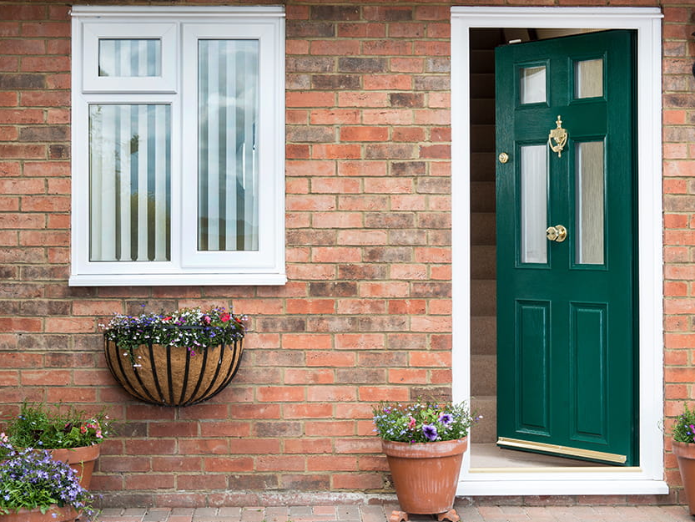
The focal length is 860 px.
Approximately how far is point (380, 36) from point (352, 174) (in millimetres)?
692

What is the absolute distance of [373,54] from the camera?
4202mm

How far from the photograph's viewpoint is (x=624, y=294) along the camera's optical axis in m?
4.37

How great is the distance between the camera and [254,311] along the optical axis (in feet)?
13.8

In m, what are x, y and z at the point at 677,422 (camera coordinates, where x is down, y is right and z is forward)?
(0.79, 1.61, 4.19)

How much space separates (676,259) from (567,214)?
62 cm

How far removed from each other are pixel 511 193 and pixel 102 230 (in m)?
2.21

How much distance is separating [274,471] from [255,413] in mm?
299

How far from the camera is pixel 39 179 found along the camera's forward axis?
416 cm

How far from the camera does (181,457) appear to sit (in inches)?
165

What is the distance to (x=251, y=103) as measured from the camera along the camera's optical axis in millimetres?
4219

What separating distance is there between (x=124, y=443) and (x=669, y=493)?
2.69 m

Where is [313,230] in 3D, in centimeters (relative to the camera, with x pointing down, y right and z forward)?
(-15, -17, 420)

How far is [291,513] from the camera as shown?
13.4 ft

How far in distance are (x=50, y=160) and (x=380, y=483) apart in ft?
7.38

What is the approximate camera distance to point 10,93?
4.15m

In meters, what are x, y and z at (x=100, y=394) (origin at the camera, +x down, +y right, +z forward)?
(0.65, -1.20, 4.18)

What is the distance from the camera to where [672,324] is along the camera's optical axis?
4216 mm
